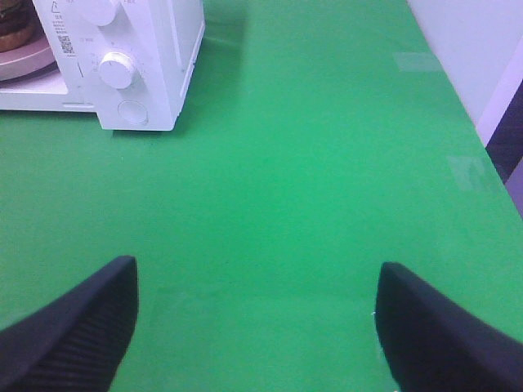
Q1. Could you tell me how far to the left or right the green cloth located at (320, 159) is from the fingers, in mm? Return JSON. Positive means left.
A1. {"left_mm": -81}

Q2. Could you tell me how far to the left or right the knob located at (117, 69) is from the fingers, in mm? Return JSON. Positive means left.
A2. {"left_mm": 147}

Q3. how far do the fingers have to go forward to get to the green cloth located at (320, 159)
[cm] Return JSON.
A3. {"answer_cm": 37.9}

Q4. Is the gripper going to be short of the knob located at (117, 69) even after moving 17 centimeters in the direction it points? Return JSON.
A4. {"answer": true}

